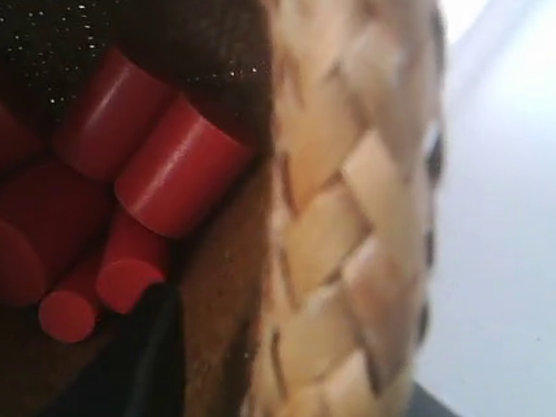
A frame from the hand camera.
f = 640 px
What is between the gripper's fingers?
The woven rim

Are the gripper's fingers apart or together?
Apart

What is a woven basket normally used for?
It is used for holding or carrying things.

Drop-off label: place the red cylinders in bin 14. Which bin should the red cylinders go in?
The red cylinders should go in bin 14.

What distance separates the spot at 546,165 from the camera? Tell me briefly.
12.6in from the camera.

